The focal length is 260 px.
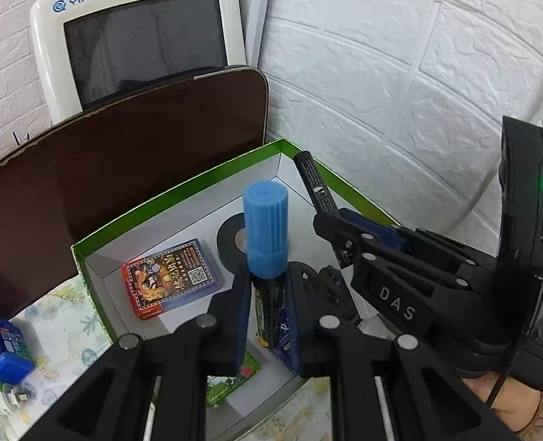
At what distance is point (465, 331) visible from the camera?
0.065 m

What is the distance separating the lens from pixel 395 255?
0.118 meters

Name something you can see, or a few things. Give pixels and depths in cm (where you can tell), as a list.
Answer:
- green-rimmed white box [170,196]: 24.1 cm
- blue box [0,345]
- patterned cloth [62,335]
- white appliance [137,33]: 15.8 cm
- dark brown board [103,161]: 17.3 cm
- blue-capped marker [265,227]: 9.3 cm

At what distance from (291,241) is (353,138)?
0.139 metres

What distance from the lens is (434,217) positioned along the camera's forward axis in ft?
0.710

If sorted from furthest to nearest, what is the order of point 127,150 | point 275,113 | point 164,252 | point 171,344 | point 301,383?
point 275,113, point 164,252, point 127,150, point 301,383, point 171,344

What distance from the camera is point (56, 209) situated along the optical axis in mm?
158

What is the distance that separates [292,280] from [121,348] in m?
0.072

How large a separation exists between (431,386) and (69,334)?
0.302 metres

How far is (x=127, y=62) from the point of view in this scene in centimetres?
16.8

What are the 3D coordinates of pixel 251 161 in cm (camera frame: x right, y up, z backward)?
(-2.4, 7.0, -29.9)

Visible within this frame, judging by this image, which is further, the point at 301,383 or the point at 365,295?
the point at 301,383

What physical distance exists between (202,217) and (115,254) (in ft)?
0.375

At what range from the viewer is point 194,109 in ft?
0.682

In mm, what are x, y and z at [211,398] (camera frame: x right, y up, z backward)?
(-49, -147, -168)

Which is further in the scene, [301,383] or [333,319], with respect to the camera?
[301,383]

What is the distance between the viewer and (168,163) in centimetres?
22.8

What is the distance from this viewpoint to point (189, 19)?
184 millimetres
